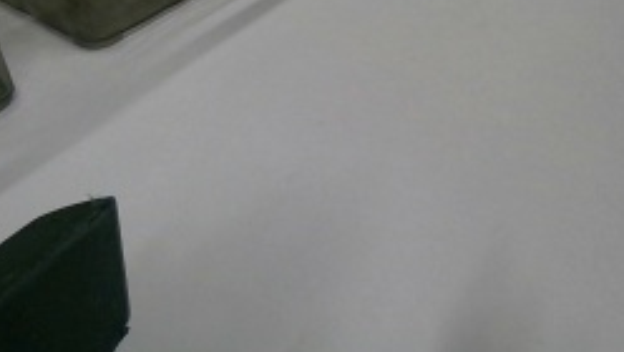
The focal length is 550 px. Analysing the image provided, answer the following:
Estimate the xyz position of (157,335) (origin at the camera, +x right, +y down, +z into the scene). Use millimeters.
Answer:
(-39, 41, 142)

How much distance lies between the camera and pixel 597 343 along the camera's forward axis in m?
0.149

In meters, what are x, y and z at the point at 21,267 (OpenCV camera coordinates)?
(-0.035, 0.011, 0.068)

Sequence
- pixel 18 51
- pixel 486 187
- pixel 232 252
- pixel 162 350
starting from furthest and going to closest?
pixel 18 51 → pixel 486 187 → pixel 232 252 → pixel 162 350

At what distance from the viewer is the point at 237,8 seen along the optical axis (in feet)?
0.810

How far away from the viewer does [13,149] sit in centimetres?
18.0

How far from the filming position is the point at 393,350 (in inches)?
5.65

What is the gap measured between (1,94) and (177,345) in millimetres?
112

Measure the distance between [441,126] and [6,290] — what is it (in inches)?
6.60

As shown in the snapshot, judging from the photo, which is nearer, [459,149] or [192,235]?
[192,235]

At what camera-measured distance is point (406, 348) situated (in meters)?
0.144

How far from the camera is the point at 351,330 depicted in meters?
0.147

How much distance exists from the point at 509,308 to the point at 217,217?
3.57 inches

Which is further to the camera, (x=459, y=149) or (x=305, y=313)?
(x=459, y=149)

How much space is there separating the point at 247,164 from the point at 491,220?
8.3 centimetres

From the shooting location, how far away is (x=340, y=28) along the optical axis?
244mm

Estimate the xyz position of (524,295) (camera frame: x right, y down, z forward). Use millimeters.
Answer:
(63, 35, 158)

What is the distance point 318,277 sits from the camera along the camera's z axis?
0.515 feet

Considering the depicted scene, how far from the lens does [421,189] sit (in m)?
0.183

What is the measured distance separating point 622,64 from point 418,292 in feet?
0.552

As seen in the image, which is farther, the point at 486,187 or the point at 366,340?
the point at 486,187

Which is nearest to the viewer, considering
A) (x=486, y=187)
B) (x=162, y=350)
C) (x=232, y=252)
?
(x=162, y=350)

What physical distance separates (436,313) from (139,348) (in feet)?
0.261
